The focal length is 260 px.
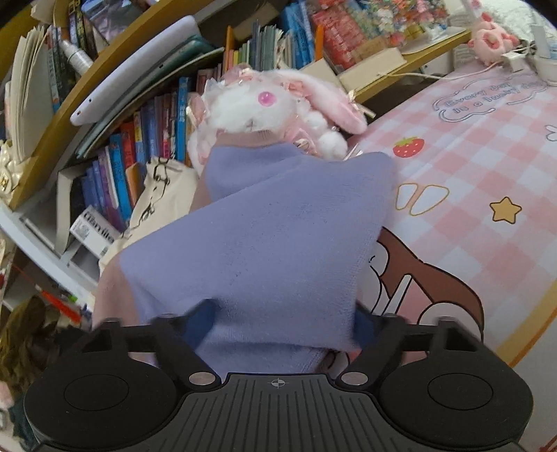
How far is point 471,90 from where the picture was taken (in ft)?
0.760

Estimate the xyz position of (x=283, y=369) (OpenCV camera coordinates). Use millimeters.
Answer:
(3, 77, 142)

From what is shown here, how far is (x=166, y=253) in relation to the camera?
6.88 inches

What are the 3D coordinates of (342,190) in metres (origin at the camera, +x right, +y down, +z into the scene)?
(0.045, -0.036, 0.179)

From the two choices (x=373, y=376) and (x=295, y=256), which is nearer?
(x=373, y=376)

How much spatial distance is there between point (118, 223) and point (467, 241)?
0.524 m

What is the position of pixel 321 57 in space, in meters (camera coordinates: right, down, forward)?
(0.062, -0.268, 0.309)

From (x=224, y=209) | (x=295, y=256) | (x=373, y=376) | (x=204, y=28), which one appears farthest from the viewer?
(x=204, y=28)

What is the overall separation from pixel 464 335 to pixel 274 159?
0.210m

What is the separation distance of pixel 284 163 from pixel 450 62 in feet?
2.299

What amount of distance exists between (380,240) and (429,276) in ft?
0.178

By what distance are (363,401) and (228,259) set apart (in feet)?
0.405

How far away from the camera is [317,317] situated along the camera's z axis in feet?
0.438

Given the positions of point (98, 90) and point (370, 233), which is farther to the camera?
point (98, 90)

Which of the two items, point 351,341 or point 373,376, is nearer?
point 373,376

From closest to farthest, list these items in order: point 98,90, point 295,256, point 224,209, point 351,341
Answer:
point 351,341 < point 295,256 < point 224,209 < point 98,90

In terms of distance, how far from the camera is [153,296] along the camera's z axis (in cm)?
17.9

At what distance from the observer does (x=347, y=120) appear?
0.912 ft

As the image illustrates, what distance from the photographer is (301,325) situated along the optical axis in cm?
13.5

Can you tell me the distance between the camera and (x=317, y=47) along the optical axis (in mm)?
296

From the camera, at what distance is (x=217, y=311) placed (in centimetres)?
14.7

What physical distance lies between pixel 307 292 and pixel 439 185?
0.485ft

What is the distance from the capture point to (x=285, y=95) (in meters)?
0.250
